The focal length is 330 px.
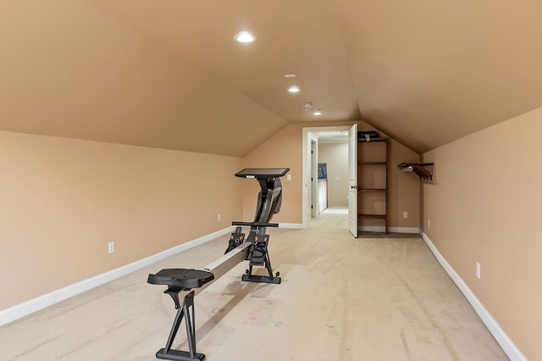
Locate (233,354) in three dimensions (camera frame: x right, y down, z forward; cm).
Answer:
(-24, 110, 211)

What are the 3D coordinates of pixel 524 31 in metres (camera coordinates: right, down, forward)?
(0.92, -0.54, 1.22)

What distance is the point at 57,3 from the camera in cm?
175

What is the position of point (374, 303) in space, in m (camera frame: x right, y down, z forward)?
(0.90, 1.07, 2.91)

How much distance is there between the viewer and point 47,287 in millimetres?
2844

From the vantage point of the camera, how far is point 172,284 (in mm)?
1989

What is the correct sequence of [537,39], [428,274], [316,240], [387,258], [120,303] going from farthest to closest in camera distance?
[316,240]
[387,258]
[428,274]
[120,303]
[537,39]

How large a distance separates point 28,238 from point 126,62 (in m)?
1.62

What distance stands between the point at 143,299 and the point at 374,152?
4.86 m

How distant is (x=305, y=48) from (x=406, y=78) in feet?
2.69

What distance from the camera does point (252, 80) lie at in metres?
3.57

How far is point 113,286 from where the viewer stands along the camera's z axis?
10.8 feet

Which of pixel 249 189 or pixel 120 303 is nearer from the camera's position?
pixel 120 303

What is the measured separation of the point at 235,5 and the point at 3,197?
223 centimetres

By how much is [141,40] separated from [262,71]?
122 cm

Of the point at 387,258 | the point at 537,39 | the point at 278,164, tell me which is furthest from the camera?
the point at 278,164

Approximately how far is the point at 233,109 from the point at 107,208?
1988 millimetres

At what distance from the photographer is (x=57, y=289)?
2.92m

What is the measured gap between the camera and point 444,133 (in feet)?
11.2

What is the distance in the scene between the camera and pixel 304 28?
2293 mm

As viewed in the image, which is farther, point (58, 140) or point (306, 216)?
point (306, 216)

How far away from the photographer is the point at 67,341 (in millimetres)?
2246

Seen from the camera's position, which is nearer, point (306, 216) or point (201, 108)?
point (201, 108)
